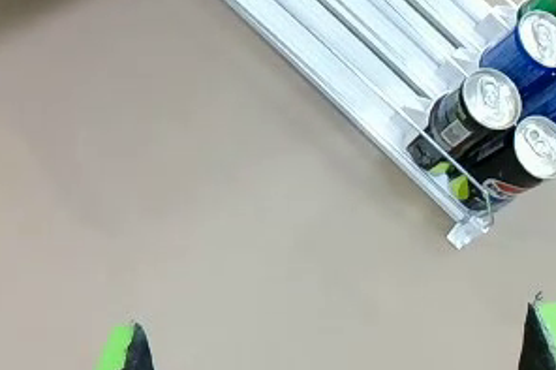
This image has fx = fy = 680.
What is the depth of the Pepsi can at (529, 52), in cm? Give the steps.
Physical size ~ 5.1 cm
Edge pixels: (509, 32), (553, 76)
Apparent size = sqrt((553 - 509)**2 + (76 - 32)**2) = 62 px
Distance from the camera = focal length * physical size / apparent size = 680 * 5.1 / 62 = 55.9 cm
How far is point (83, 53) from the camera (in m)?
0.575
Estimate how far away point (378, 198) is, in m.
0.600
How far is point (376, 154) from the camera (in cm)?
61.3
